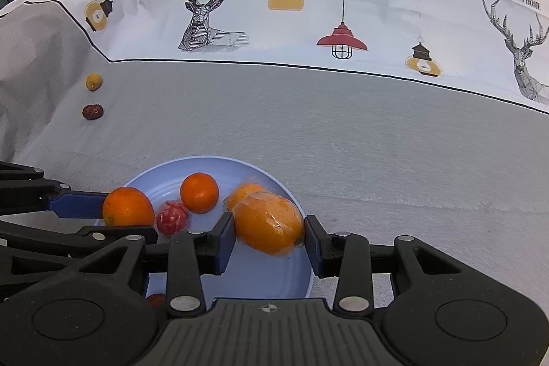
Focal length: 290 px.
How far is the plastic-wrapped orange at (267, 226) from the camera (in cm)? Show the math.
True size ≈ 2.9 cm
Edges: (258, 250), (280, 195)
Size in the image = √((280 - 258)² + (250 - 195)²) = 59 px
Distance = focal length · true size / size in the image = 290 · 2.9 / 59 = 14.3 cm
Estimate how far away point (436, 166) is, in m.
0.285
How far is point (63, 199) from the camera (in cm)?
14.6
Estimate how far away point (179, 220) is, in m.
0.238
